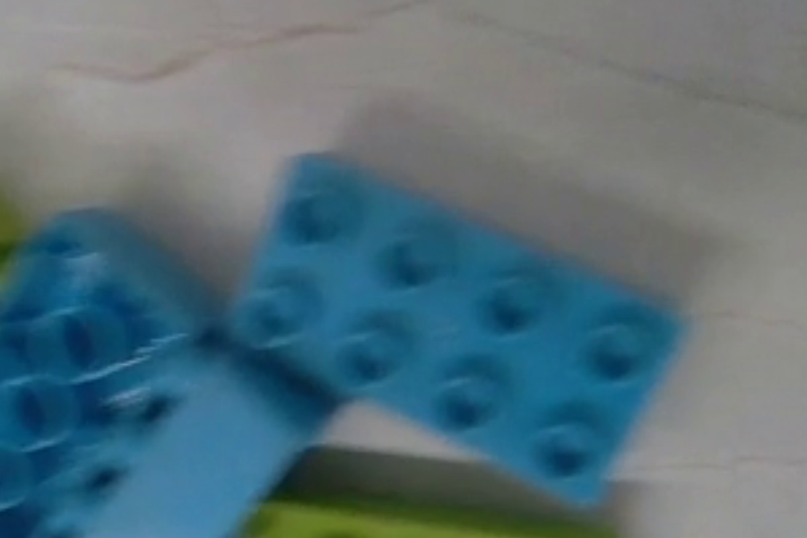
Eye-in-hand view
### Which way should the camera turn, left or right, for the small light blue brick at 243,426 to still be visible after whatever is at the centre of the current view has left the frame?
Left

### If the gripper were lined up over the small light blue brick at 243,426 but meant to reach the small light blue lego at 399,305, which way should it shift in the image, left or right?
Right

